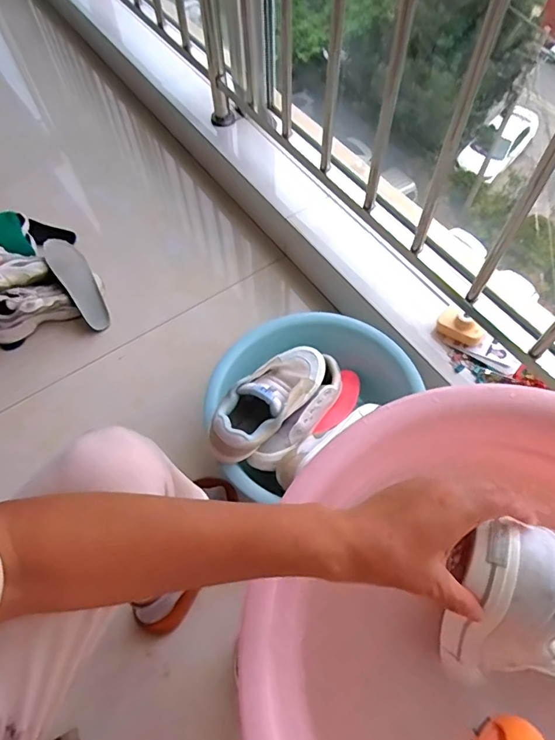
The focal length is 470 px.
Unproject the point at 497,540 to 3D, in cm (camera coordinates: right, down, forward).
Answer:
(15.3, 11.9, 32.7)

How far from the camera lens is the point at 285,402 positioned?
28.03 inches

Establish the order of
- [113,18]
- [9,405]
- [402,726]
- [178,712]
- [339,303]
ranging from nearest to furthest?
[402,726], [178,712], [9,405], [339,303], [113,18]

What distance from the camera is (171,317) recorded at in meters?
1.015

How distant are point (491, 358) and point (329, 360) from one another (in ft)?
0.910

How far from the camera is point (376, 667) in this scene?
435 mm

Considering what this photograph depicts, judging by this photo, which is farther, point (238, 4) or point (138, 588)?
point (238, 4)

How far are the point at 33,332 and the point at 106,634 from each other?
612 mm

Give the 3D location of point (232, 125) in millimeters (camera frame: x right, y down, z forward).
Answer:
(-111, -600, 1149)

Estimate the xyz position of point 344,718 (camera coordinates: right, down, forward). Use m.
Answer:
(0.059, 0.309, 0.416)

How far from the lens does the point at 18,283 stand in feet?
3.151

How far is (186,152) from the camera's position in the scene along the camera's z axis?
149.1 cm

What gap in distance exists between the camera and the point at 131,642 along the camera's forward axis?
71.8 cm

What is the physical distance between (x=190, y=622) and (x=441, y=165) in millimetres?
780

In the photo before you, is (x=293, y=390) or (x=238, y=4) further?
(x=238, y=4)

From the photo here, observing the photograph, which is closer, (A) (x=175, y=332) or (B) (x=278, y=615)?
(B) (x=278, y=615)

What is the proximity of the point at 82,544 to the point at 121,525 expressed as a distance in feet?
0.079

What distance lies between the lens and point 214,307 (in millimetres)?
1036

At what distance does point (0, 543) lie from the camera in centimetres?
27.8

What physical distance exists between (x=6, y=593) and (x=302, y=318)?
65.3 cm

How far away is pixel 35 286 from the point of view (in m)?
0.972

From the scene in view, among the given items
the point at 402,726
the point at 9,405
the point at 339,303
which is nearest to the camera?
the point at 402,726

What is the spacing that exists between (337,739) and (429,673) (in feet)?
0.329
